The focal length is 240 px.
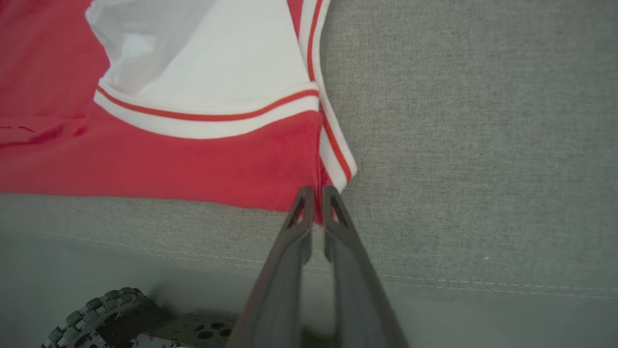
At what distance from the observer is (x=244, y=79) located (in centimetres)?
14.2

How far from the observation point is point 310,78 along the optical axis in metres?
0.13

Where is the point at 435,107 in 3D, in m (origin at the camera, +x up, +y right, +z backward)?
(0.034, 0.068, -0.126)

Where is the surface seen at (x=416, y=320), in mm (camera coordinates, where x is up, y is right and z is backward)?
(-87, 64, -138)

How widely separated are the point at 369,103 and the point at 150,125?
132 millimetres

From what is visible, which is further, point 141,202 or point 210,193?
point 141,202

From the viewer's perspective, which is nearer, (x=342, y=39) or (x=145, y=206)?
(x=342, y=39)

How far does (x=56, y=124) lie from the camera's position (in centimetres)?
17.3

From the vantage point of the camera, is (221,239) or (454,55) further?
(221,239)

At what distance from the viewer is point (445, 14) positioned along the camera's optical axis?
0.413ft

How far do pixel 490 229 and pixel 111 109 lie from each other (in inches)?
9.18

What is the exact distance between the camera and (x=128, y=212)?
17.7 cm

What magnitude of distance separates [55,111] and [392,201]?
0.26 metres

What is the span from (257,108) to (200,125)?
36 millimetres

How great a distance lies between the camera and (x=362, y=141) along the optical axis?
5.27 inches

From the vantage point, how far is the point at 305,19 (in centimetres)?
13.5

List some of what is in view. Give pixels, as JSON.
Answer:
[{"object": "knobbly black wheel", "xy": [91, 309]}]

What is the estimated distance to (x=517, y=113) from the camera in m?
0.12
